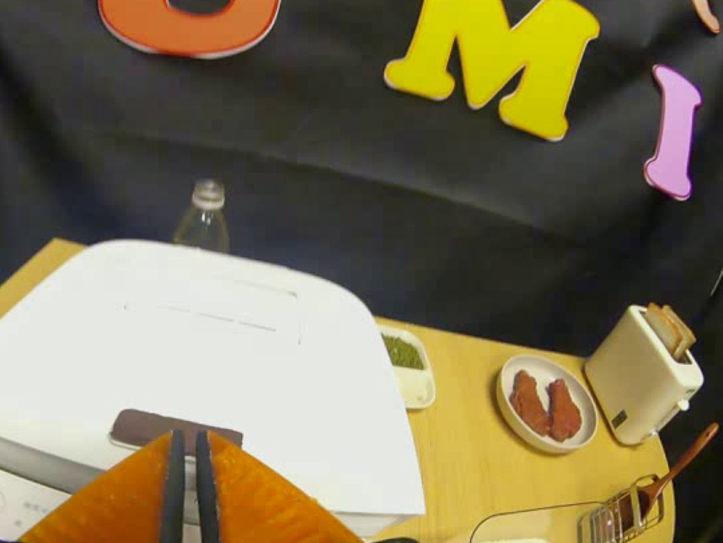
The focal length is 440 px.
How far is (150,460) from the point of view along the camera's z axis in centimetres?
11.4

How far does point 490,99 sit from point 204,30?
1.492 ft

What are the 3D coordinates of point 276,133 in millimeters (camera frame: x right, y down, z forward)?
(-116, -233, 600)

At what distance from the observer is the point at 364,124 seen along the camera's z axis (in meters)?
0.617

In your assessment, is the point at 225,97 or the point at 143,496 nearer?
the point at 143,496

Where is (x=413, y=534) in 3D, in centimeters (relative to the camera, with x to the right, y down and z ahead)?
(7.9, 28.7, 35.3)

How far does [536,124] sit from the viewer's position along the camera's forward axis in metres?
0.658

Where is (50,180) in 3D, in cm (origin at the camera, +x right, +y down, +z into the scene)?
(-51.1, -18.1, 56.4)

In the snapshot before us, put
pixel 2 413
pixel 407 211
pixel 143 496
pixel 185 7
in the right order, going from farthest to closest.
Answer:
pixel 407 211 → pixel 185 7 → pixel 2 413 → pixel 143 496

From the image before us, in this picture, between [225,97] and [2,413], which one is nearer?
[2,413]

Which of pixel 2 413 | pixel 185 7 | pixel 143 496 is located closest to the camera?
pixel 143 496

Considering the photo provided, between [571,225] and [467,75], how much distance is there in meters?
0.369

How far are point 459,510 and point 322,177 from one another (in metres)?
0.552

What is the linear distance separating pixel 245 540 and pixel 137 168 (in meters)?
0.649

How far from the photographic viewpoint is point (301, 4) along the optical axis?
1.635ft

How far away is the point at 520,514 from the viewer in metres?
0.405

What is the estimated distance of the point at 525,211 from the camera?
740mm

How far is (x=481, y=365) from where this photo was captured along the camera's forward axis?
0.656 metres

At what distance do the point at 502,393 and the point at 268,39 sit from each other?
2.109ft

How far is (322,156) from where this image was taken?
63.4cm

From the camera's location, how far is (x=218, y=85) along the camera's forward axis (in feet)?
1.781

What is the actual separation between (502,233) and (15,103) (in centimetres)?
88.3

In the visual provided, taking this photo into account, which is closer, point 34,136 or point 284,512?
point 284,512
